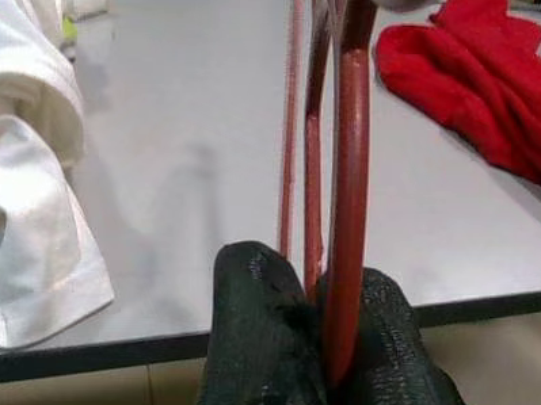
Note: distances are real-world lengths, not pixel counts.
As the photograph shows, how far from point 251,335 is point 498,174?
374mm

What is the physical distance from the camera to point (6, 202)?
208 millimetres

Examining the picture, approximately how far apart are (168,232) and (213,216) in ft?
0.095

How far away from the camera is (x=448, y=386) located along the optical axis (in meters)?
0.062

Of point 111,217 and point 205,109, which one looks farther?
point 205,109

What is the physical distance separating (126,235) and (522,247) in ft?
0.735

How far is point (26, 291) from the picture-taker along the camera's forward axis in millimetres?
204

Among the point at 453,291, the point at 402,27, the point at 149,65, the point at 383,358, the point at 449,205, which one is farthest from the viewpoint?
the point at 402,27

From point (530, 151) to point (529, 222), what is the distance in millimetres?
70

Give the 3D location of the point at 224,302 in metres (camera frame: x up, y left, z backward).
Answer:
(-0.014, 0.006, -0.075)

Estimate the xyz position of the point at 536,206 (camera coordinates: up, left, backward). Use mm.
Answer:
(-3, -175, -365)

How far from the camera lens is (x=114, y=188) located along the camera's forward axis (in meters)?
0.315

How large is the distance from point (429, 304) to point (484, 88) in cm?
25.6

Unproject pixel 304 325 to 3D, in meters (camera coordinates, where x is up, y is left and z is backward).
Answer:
(-0.016, -0.004, -0.069)

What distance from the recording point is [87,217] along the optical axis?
11.34 inches

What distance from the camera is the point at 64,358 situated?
21.0 cm

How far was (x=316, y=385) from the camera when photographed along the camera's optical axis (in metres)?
0.061

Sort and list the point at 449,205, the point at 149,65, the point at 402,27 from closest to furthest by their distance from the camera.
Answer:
1. the point at 449,205
2. the point at 149,65
3. the point at 402,27

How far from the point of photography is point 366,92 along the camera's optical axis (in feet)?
0.212

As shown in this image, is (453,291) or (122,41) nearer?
(453,291)

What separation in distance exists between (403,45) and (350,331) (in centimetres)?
58.7

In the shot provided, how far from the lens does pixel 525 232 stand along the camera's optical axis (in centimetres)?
33.6

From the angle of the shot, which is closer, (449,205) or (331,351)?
(331,351)
